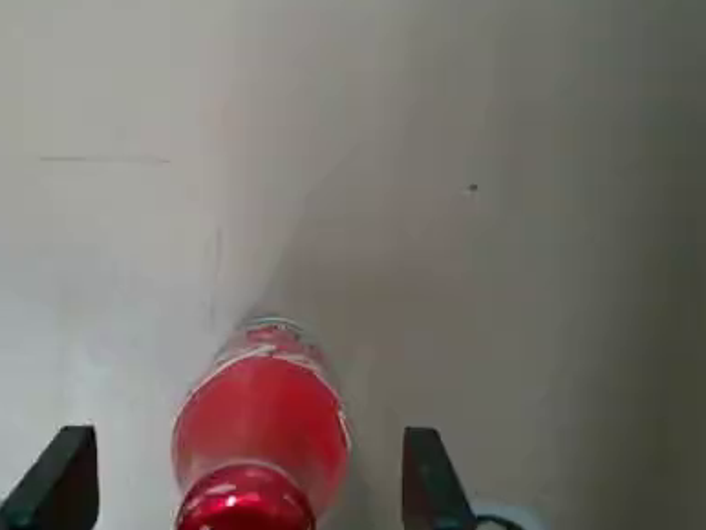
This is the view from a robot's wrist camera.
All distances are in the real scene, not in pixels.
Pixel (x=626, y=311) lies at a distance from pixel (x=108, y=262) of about 231 mm.
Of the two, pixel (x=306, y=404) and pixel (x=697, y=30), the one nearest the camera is pixel (x=306, y=404).
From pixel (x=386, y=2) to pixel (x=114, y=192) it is 149 mm.
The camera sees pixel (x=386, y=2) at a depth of 314 mm.
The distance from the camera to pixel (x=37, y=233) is 307 mm.
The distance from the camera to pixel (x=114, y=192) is 308 mm.
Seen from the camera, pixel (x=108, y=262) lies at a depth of 309 mm.
